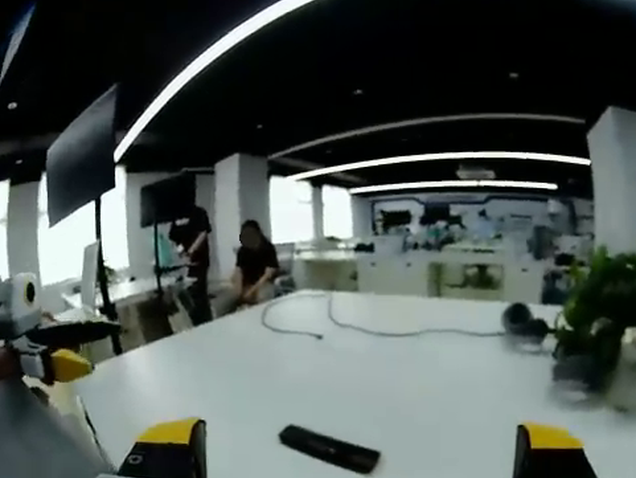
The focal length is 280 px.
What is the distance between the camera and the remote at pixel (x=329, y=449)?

Around 0.289 meters.

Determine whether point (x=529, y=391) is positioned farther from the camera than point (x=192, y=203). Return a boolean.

false

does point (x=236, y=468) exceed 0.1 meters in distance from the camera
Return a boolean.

true

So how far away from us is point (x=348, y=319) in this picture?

0.904 meters, roughly.

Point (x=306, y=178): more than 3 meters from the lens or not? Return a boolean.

true

